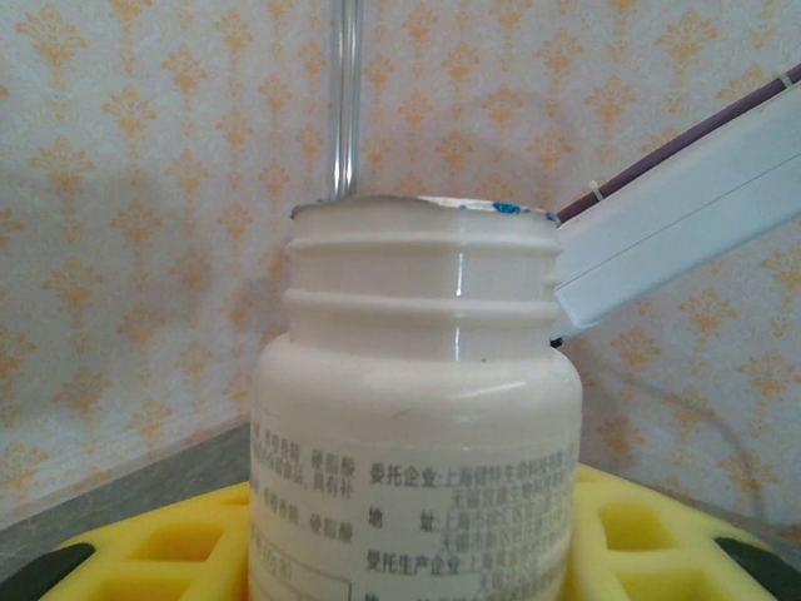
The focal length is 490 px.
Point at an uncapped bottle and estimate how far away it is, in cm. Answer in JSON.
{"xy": [419, 413], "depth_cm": 5.1}
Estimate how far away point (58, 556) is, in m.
0.061
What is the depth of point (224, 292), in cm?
69.5
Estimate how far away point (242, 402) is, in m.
0.753
